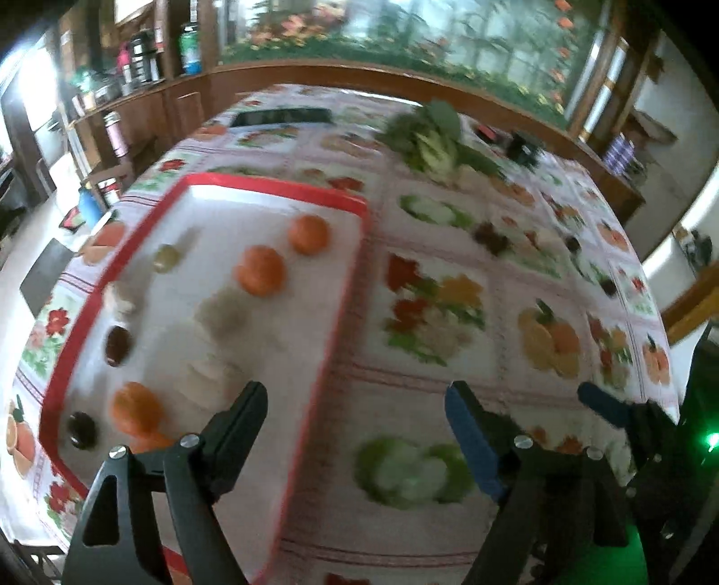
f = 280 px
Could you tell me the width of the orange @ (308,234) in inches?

1.3 in

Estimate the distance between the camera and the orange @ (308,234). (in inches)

8.0 in

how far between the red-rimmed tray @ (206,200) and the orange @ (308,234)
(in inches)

5.5 in

